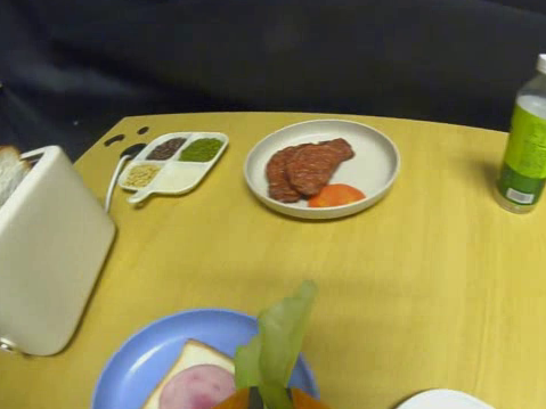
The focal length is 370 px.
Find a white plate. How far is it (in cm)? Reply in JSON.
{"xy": [369, 172], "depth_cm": 46.4}
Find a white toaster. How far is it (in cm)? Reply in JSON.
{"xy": [9, 275], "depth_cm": 28.1}
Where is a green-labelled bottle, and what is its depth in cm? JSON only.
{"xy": [542, 100], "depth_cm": 26.2}
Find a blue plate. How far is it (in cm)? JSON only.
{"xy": [212, 326], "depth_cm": 32.7}
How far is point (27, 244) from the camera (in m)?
0.304
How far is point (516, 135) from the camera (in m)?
0.312
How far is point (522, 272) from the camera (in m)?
0.326
